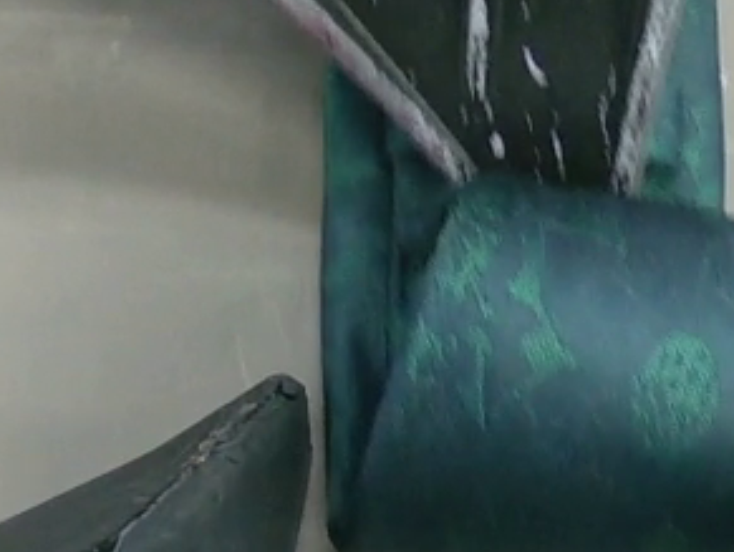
depth from camera for the point at (440, 442)
Use m.
Approximately 0.11 metres

Find the depth of the point at (490, 56). Use m.
Approximately 0.13 metres

Ranking the point at (87, 190) and the point at (392, 520) by distance from the camera, which comes out farther?
The point at (87, 190)

Determine whether the point at (314, 225) is positioned at a distance of less than 0.081 metres from the camera. (Y/N)
N

What's the 3D distance the point at (314, 225) to the point at (490, 56), in m?
Approximately 0.05 metres

what depth is the point at (69, 414) at
Use m.
Approximately 0.16 metres

